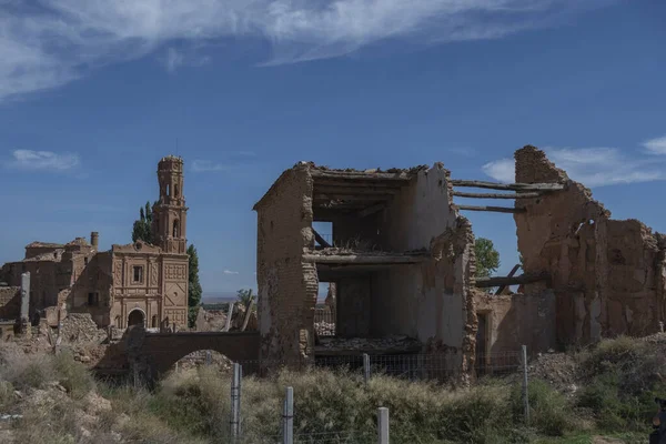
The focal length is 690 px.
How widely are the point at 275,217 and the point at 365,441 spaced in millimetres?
10015

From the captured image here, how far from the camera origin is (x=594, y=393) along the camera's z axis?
46.6 ft

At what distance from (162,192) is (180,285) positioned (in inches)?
333

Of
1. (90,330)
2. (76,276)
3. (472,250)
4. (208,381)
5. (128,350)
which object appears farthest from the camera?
(76,276)

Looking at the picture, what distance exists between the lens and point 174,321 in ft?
176

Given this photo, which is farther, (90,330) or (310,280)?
(90,330)

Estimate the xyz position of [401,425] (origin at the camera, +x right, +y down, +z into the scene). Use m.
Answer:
(1.27, 3.79, 12.74)

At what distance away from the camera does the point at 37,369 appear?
12734mm

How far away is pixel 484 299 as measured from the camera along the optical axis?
19.7 meters

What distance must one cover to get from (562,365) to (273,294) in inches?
345

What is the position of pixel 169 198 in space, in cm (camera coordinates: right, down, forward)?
(-1376, -201, 5759)

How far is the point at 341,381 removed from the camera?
13.2 m

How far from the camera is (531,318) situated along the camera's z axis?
20453 mm

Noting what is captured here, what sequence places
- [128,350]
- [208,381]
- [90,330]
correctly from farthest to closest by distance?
[90,330]
[128,350]
[208,381]

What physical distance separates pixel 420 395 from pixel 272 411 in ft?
9.55

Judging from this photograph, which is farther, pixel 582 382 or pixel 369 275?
pixel 369 275

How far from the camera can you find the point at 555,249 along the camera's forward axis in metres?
21.5

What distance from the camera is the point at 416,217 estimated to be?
19453 mm

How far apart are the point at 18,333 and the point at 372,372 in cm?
2231

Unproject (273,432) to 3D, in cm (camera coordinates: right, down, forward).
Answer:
(-101, 358, 1167)

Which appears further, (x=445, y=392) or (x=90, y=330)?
(x=90, y=330)

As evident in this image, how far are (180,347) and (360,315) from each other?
243 inches

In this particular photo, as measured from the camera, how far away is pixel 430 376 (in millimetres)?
18031
